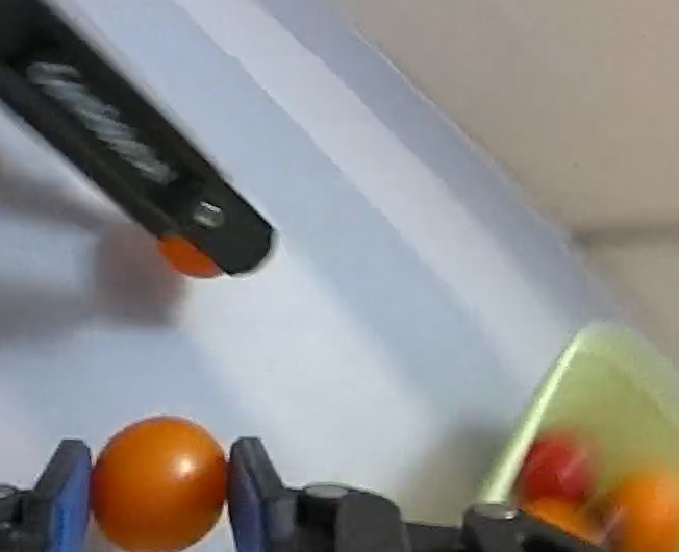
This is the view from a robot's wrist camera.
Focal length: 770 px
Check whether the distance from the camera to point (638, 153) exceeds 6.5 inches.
Yes
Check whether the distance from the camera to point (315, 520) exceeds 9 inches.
No
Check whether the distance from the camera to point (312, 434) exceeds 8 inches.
Yes
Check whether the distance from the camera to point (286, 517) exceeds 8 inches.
No
